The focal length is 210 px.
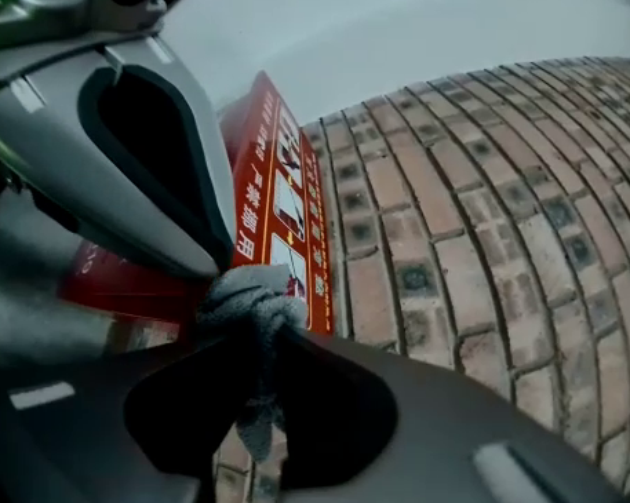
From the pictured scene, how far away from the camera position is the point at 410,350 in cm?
23.4

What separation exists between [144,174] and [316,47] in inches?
22.51

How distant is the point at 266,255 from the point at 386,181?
0.919 feet

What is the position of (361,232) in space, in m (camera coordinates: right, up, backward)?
(0.072, 0.029, -0.323)

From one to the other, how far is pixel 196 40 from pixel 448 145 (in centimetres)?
74.7

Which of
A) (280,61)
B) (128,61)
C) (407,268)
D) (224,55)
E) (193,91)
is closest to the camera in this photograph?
(128,61)

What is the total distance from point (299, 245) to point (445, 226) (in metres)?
0.210

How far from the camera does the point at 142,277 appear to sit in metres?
0.143

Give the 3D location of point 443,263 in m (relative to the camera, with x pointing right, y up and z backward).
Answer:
(0.165, -0.018, -0.261)

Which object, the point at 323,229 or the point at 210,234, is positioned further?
the point at 323,229

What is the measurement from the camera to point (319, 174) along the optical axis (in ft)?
1.227

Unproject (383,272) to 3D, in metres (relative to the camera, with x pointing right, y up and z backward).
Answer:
(0.093, -0.028, -0.286)

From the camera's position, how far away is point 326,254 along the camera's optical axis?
0.289 metres

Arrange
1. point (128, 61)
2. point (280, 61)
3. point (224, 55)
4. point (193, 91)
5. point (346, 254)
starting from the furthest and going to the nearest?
point (224, 55) > point (280, 61) > point (346, 254) > point (193, 91) > point (128, 61)

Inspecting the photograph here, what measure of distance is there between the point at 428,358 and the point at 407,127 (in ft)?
1.337

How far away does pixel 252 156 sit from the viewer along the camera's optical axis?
0.542ft

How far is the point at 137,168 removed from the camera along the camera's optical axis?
0.047 metres

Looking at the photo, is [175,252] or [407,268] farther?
[407,268]

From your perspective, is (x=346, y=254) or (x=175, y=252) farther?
(x=346, y=254)

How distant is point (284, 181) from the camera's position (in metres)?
0.220

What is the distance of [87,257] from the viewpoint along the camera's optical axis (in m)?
0.250

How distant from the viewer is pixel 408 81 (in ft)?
1.435

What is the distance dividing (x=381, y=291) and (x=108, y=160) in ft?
0.948
